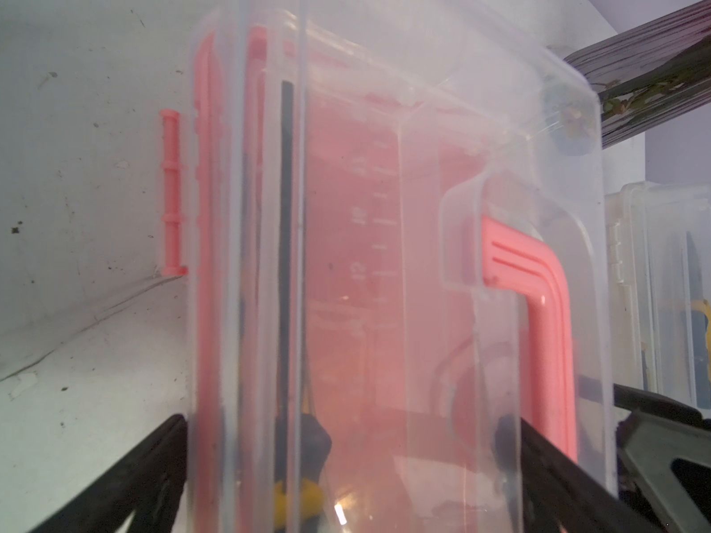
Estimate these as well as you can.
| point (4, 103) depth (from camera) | 0.12 meters |
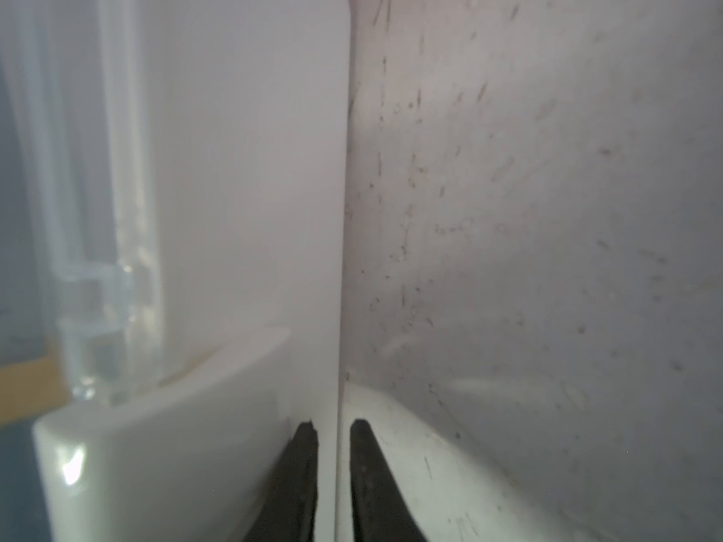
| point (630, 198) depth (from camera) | 0.07 meters |
